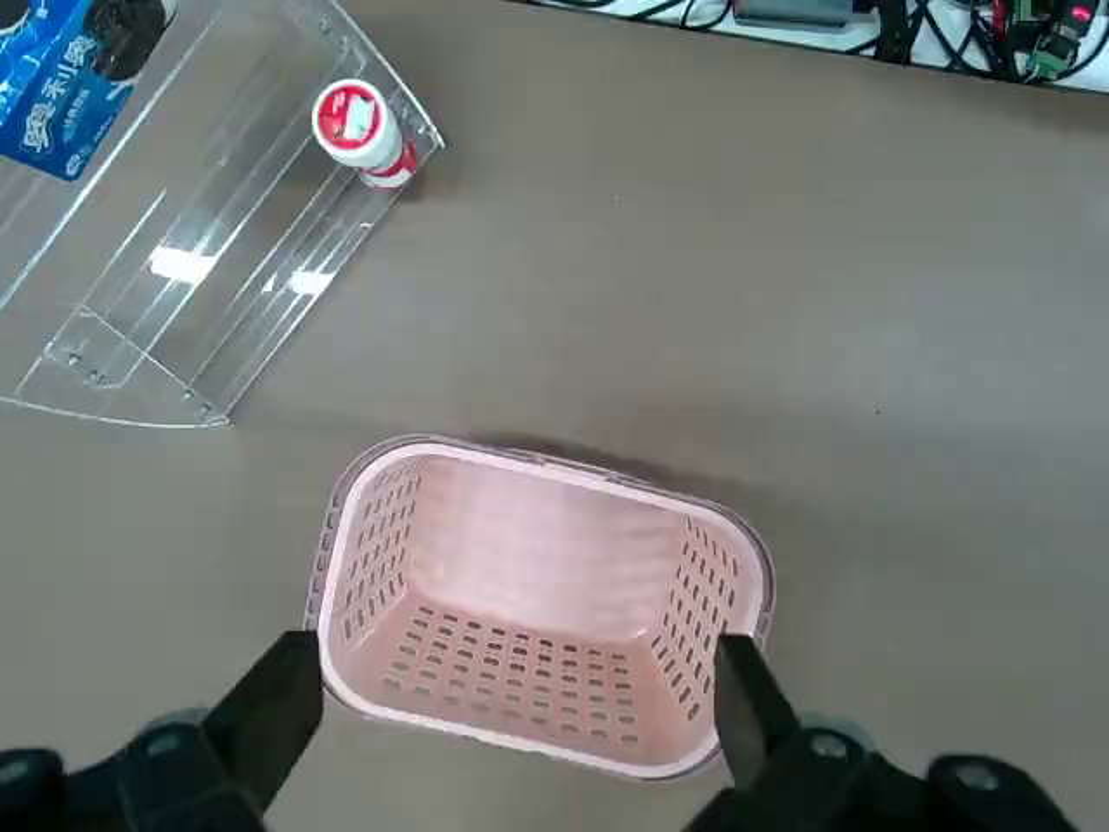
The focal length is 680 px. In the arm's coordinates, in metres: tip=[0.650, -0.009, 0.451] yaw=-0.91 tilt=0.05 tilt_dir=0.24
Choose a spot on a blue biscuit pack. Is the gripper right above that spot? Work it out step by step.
Blue biscuit pack: at (75, 56)
Going straight down, the gripper lands at: (542, 469)
Error right in the image ≈ -0.235 m
Error up in the image ≈ 0.224 m
Image right, in the arm's axes = (cos(yaw), sin(yaw)) = (cos(-0.91), sin(-0.91)) = (0.614, -0.790)
Image up, in the arm's axes = (-sin(yaw), cos(yaw)) = (0.790, 0.614)
Move = error right × image right + error up × image up = -0.235 × (0.614, -0.790) + 0.224 × (0.790, 0.614) = (0.033, 0.323) m
Goal = tip + move = (0.650, -0.009) + (0.033, 0.323) = (0.683, 0.314) m
Length of the move = √(0.033² + 0.323²) = 0.325 m
Lined up (within 0.02 m)? 0.325 ≥ 0.02, so no
